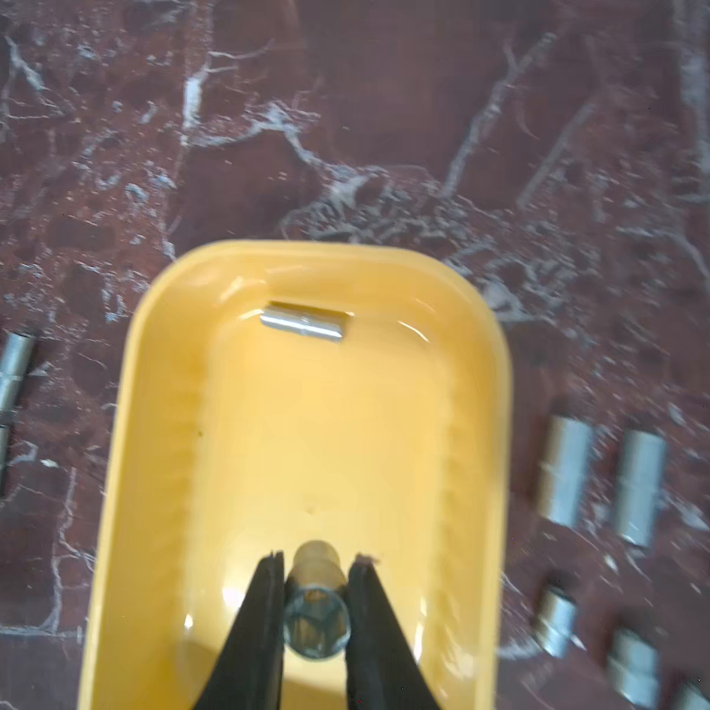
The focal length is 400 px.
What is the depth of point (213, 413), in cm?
24.0
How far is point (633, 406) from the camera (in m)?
0.204
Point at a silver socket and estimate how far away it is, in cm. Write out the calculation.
Position in the image: (316, 614)
Endpoints: (285, 600), (345, 600)
Apparent span = 345 - 285 = 60 px
Actual span ≈ 1.2 cm
Depth = focal length × actual span / apparent span = 400 × 1.2 / 60 = 8.0 cm
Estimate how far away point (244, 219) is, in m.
0.251
